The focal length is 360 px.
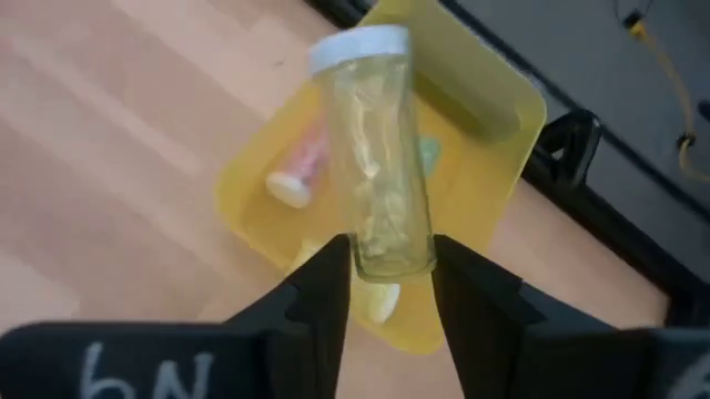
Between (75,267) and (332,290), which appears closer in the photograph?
(332,290)

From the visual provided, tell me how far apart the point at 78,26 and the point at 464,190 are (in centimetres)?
26.1

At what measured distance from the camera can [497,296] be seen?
6.9 centimetres

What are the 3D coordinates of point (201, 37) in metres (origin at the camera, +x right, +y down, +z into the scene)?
(-0.099, -0.106, 0.233)

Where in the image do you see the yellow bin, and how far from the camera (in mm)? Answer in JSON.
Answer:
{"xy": [488, 123], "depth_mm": 269}

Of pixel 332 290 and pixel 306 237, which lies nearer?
pixel 332 290

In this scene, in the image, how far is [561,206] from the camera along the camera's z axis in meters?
0.297

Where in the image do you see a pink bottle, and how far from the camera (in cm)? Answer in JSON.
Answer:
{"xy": [301, 171], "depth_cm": 21.0}

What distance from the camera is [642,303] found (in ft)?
1.018

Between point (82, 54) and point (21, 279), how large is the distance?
5.01 inches

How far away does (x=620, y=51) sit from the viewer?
182.7 cm

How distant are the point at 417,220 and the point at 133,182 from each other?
0.168 meters

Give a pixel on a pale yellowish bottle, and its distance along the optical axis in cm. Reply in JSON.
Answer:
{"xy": [372, 156], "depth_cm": 10.0}

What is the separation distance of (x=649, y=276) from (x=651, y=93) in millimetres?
2079

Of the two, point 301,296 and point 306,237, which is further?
point 306,237

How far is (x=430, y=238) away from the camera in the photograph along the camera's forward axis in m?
0.104

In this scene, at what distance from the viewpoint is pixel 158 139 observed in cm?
20.6

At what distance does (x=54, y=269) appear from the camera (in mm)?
173

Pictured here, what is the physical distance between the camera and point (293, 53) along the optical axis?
9.97 inches

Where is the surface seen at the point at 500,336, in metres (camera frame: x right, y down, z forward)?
(0.027, 0.025, 0.064)
